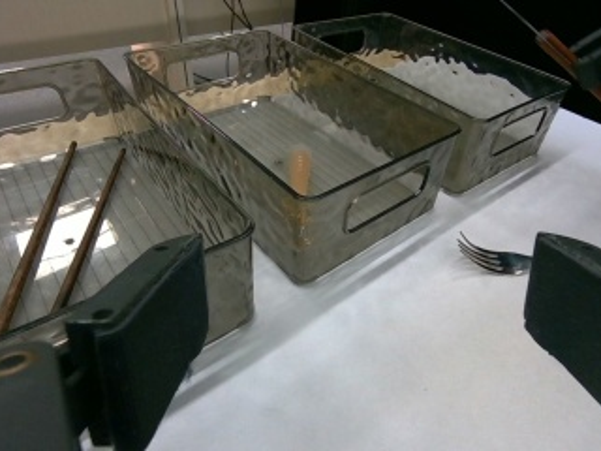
> Need the farther of pixel <440, 145> and pixel <447, 356> from the camera.
pixel <440, 145>
> Need the farther of the fork at <502, 260> and pixel <462, 412> from the camera.
fork at <502, 260>
> Need the farther of pixel <372, 279> and pixel <239, 429> from the camera.
pixel <372, 279>
> What's the camera depth reading for pixel <307, 260>? Use cm.
26.1
> How far is pixel <440, 145> from the fork at <502, 260>? Use cm.
10.0
> Is pixel <250, 320> less than 16 cm away from where the picture was taken?
no
> Please give distance of pixel <239, 429> from pixel <250, 320>. Use cm.
6.6
